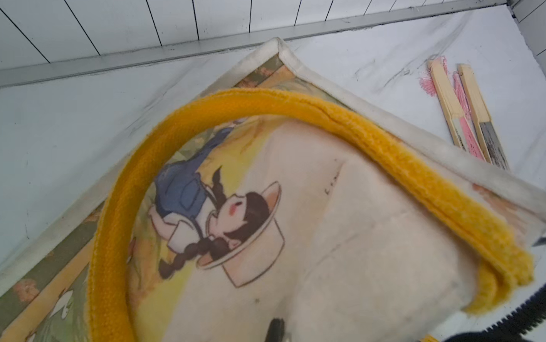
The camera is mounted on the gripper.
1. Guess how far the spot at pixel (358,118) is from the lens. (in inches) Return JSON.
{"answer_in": 4}
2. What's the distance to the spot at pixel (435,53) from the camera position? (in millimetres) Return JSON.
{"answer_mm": 442}
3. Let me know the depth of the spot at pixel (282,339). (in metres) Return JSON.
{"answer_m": 0.07}
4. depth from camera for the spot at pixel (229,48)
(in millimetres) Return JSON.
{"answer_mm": 384}
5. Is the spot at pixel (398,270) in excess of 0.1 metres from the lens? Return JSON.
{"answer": false}
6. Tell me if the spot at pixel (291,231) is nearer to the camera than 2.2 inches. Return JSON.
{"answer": false}
